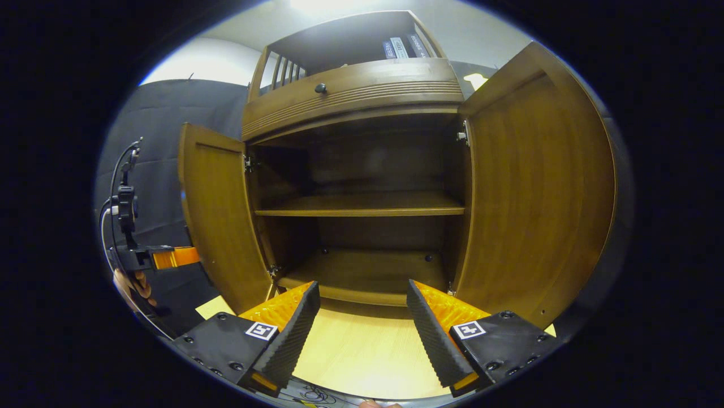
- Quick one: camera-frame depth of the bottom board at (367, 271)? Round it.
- 23 in
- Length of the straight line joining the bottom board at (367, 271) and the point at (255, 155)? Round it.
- 22 in
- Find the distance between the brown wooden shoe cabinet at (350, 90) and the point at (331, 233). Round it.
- 26 in
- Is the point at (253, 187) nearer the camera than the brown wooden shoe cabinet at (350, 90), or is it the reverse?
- the brown wooden shoe cabinet at (350, 90)
